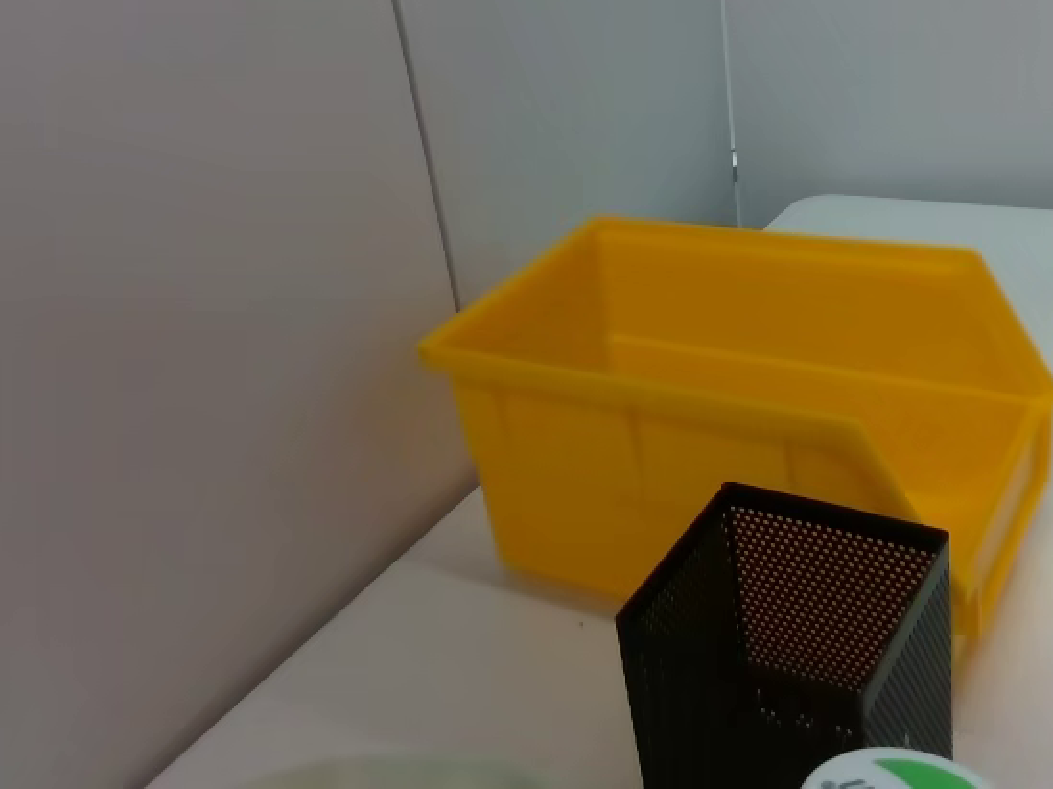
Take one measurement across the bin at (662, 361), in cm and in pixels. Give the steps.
Physical span: about 24.3 cm
Edge pixels: (453, 387), (1047, 453)
Span in the image = sqrt((1047 - 453)^2 + (453 - 387)^2) = 598 px
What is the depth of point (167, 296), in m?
0.420
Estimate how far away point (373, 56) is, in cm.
50.0
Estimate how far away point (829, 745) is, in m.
0.294
